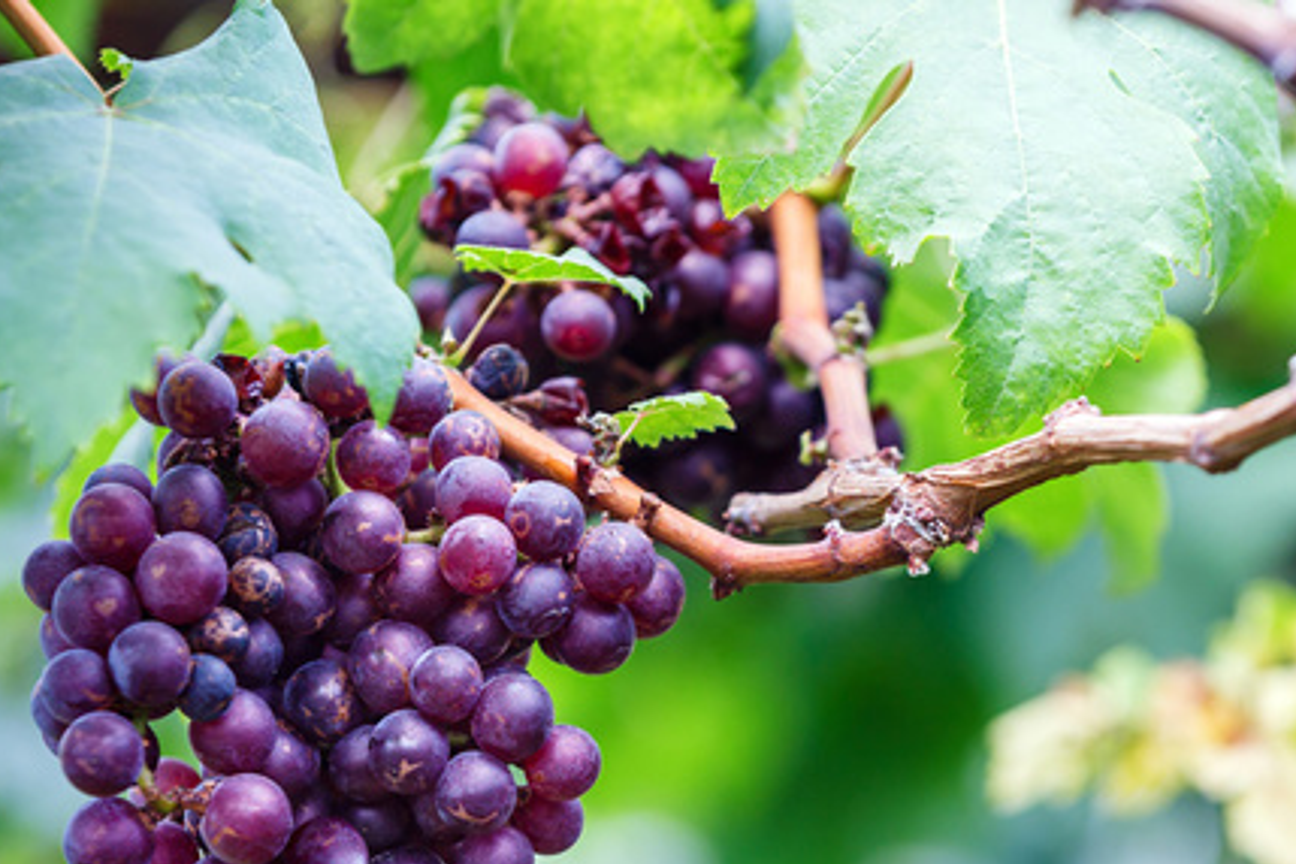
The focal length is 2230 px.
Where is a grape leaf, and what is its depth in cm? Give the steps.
Location: (548, 270)
Endpoints: (454, 252), (651, 291)
Size in pixels = sqrt((651 - 454)^2 + (291 - 252)^2) = 201 px
Physical size ≈ 3.8 cm
Depth = focal length * physical size / size in pixels = 2230 * 3.8 / 201 = 42.2 cm
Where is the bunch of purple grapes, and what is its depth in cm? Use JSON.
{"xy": [330, 720], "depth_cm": 39.9}
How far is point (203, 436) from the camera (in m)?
0.397
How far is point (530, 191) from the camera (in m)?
0.458
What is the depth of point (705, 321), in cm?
47.5
